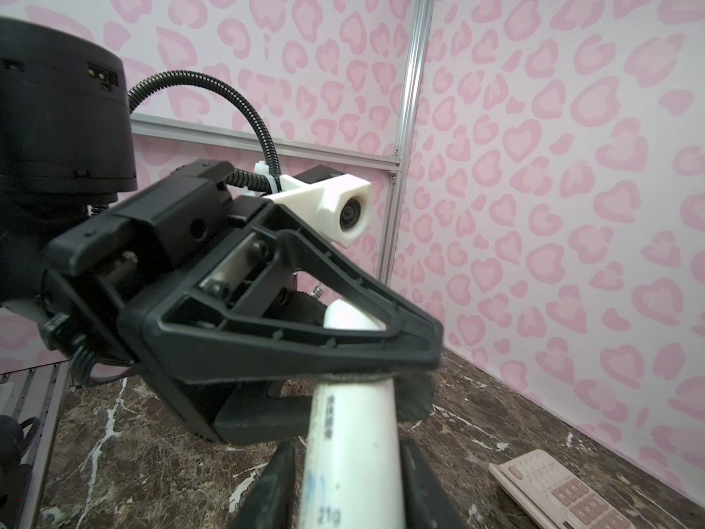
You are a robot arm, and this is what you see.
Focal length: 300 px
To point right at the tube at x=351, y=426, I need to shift 2 mm to the right and 17 mm up.
